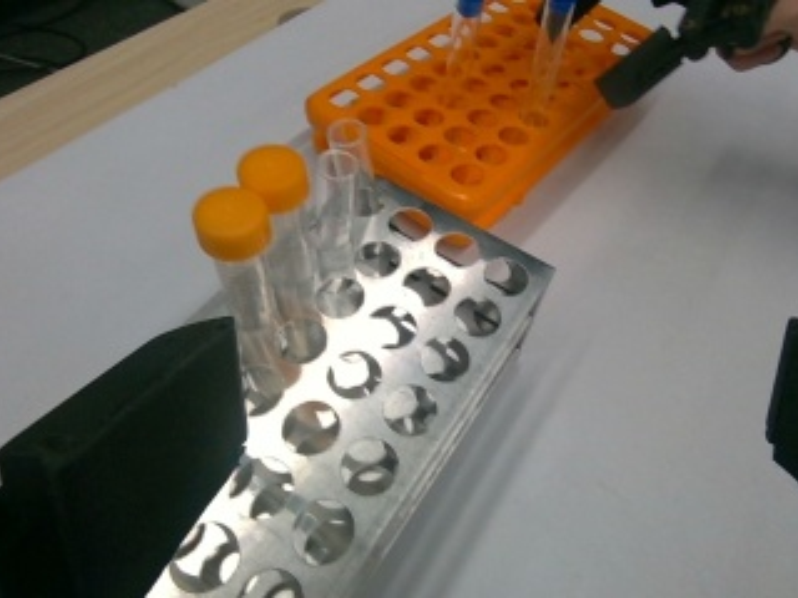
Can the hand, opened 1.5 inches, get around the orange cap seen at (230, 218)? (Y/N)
Y
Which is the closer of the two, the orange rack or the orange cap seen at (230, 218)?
the orange cap
